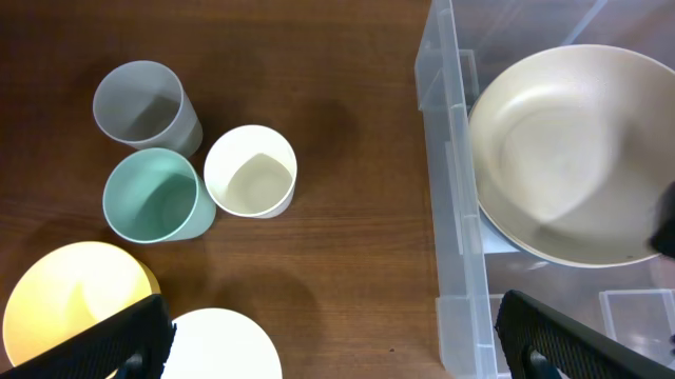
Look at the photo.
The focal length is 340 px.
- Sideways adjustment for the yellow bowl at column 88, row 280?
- 0.244 m to the left
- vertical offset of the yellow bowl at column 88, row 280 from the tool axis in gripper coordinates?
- 0.151 m down
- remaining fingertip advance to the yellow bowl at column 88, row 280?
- approximately 0.186 m
